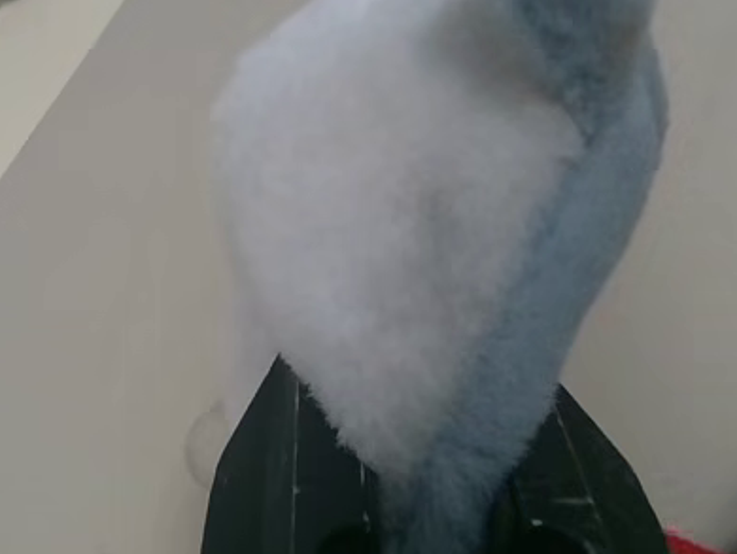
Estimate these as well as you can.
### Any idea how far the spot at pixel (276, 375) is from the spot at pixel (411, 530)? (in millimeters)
About 19mm apart.

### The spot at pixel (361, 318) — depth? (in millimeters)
Looks like 68mm.

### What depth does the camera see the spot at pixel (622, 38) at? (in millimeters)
The depth is 63mm.

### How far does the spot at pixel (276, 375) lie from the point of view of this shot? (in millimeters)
I'd say 71mm.

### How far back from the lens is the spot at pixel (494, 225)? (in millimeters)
Depth: 66mm.

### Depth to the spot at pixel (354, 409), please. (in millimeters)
It's 66mm away.

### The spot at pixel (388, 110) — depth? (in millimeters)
Roughly 74mm from the viewpoint.

